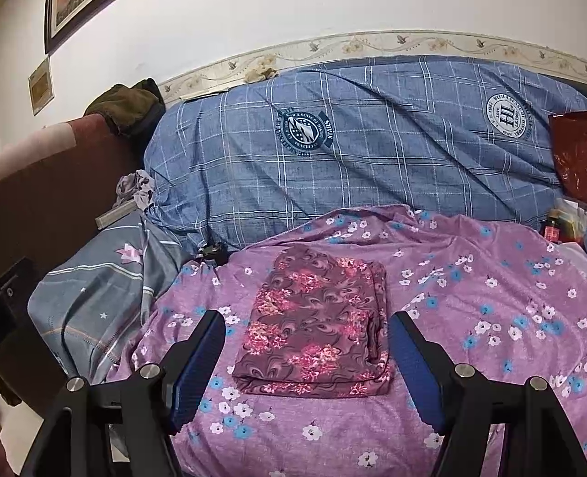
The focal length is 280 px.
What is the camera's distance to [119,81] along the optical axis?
0.96 meters

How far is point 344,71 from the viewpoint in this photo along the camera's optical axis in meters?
0.66

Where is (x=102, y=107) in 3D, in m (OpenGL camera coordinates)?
(-0.681, 0.463, -0.752)

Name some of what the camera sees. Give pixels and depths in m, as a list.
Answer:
- purple floral bedsheet (504, 338): 0.317 m
- maroon floral garment (317, 329): 0.400 m

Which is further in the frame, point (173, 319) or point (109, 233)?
point (109, 233)

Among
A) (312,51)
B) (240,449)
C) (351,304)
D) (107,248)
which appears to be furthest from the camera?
(312,51)

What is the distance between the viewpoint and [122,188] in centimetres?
85.0

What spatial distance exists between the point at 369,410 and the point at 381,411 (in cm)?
1.7

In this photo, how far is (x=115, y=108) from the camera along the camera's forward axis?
77.4 cm

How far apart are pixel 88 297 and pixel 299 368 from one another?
489mm

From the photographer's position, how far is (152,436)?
1.93 inches

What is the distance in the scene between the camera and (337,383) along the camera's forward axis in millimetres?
333

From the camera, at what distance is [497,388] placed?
0.06 meters

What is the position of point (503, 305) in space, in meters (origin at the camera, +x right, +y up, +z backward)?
(0.357, -0.115, -0.375)

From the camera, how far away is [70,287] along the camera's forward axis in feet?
1.65

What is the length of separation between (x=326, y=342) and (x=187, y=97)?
1015 mm

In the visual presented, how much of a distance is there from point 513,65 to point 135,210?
1.28 metres

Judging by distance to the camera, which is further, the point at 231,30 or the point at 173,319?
the point at 231,30
